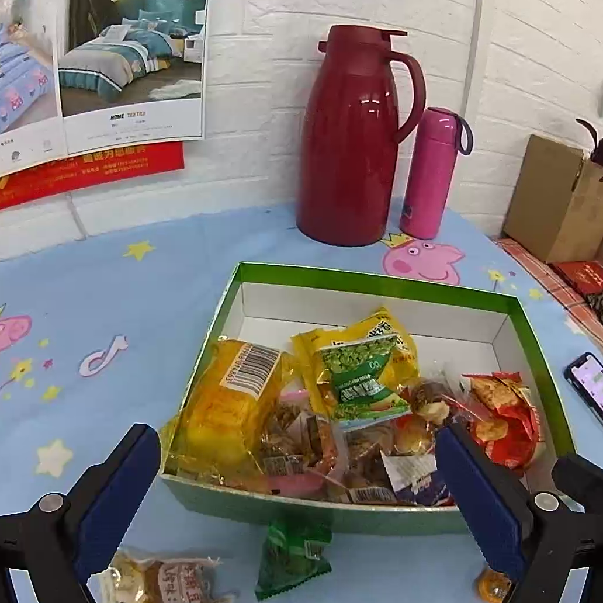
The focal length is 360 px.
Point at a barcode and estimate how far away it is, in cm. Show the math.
Pixel: (249, 373)
Edges: (234, 360), (268, 377)
Apparent size = √((268 − 234)² + (377 − 360)²) = 38 px
Physical size ≈ 2.3 cm
Distance = focal length × physical size / apparent size = 360 × 2.3 / 38 = 21.8 cm
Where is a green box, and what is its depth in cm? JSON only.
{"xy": [479, 330], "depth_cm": 34.8}
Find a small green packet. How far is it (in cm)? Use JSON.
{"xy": [291, 560], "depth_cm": 18.0}
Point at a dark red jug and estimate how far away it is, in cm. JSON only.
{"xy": [353, 132], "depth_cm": 39.5}
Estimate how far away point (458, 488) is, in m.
0.090
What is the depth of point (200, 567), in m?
0.182
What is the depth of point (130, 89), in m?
0.354
